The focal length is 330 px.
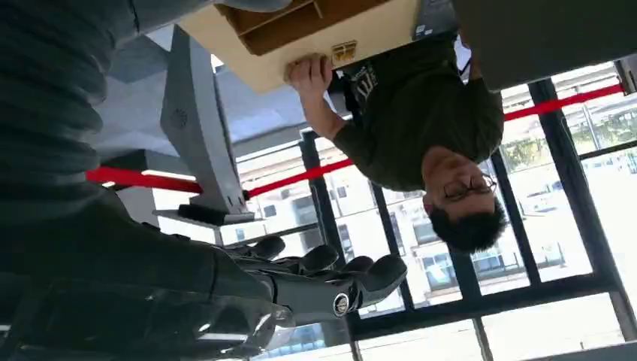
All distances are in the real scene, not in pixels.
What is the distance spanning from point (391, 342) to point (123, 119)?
2.870m

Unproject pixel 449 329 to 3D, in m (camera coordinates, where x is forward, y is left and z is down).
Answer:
(2.872, -1.161, 1.307)

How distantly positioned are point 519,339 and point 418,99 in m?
2.794

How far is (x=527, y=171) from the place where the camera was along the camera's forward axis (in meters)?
2.922

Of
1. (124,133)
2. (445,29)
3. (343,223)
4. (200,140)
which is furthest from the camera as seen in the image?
(343,223)

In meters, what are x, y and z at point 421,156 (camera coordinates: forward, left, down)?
(0.944, -0.296, -0.078)

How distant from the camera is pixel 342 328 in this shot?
2.988 m

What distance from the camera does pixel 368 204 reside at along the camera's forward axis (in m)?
3.230

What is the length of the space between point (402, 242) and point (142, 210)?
2.315 m

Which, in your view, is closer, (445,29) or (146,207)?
(445,29)

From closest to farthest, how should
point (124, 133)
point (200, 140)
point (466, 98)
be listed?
point (466, 98) < point (200, 140) < point (124, 133)

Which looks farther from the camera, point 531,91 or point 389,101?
point 531,91

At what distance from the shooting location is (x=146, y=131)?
8.143 feet

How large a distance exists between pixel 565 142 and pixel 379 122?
8.830ft

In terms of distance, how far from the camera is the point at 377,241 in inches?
124.06

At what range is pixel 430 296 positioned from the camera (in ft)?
9.668

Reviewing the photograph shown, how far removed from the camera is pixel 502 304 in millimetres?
2804

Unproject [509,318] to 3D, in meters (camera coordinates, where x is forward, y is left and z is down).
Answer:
(2.801, -1.658, 1.180)

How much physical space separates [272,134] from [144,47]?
78.63 inches

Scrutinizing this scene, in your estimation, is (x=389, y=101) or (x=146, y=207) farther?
(x=146, y=207)

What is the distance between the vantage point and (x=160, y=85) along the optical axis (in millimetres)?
1974

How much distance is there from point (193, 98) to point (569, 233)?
3140 millimetres

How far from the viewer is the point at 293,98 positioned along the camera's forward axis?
2.761 meters
